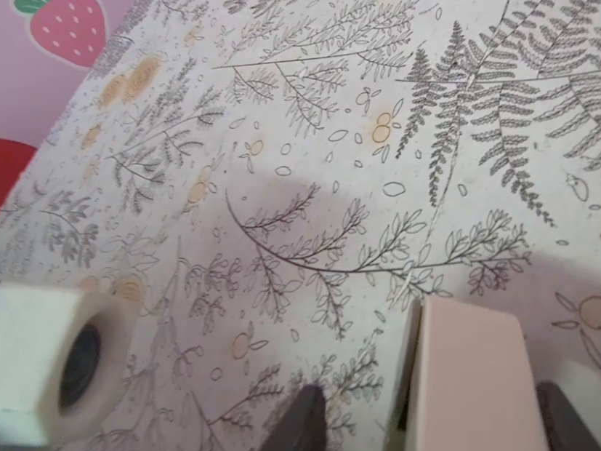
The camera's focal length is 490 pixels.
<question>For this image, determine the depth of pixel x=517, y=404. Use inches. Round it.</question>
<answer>Approx. 3 in.</answer>
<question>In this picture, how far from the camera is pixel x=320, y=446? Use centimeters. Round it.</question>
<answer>Approx. 10 cm.</answer>
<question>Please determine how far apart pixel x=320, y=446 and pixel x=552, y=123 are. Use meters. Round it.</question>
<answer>Approx. 0.11 m.</answer>
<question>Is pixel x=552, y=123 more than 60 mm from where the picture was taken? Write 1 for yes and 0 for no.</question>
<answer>1</answer>
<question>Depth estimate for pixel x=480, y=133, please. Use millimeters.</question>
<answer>Approx. 162 mm.</answer>
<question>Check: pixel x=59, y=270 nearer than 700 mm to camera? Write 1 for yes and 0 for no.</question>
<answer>1</answer>
